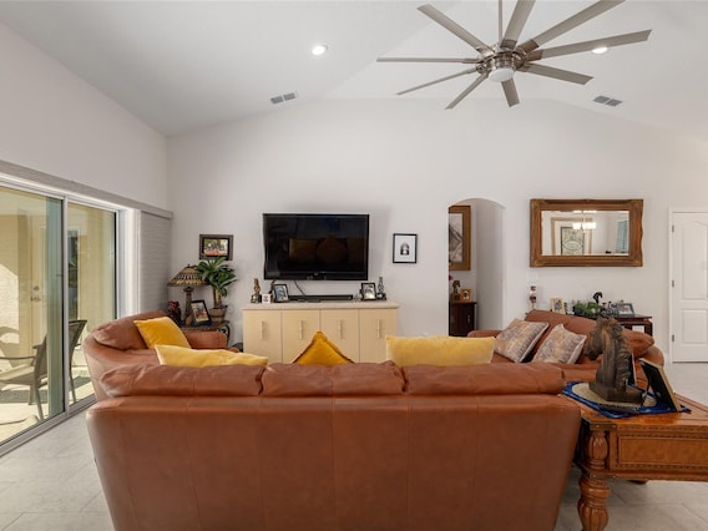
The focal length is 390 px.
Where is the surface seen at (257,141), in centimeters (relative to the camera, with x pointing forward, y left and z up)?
(527, 130, 167)

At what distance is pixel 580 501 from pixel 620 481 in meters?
0.95

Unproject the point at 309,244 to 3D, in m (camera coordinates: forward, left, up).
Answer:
(5.10, 0.58, 0.27)

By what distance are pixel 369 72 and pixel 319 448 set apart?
453 centimetres

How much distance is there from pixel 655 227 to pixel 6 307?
7.20 m

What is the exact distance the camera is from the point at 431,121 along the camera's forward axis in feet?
17.6

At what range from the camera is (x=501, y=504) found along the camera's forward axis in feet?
5.42

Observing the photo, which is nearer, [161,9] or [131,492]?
[131,492]

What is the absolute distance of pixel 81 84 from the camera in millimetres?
3438

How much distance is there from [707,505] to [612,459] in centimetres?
115

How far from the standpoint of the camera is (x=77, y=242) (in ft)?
12.1

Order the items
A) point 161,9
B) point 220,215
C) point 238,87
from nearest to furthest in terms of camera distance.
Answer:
point 161,9 < point 238,87 < point 220,215

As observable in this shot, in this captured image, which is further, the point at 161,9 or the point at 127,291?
the point at 127,291

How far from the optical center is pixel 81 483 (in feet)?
7.90

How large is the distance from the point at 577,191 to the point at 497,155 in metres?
1.19

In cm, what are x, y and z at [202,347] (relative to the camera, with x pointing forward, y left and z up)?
(367, 143, -77)

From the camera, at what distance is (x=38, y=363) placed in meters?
3.13

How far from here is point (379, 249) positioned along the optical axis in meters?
5.38

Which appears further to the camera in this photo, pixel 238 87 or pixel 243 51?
pixel 238 87

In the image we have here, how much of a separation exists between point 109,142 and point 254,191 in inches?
70.6

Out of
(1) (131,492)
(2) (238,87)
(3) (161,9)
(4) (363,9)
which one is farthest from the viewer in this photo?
(2) (238,87)

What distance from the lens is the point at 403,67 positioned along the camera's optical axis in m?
4.72

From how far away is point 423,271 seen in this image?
5406 millimetres
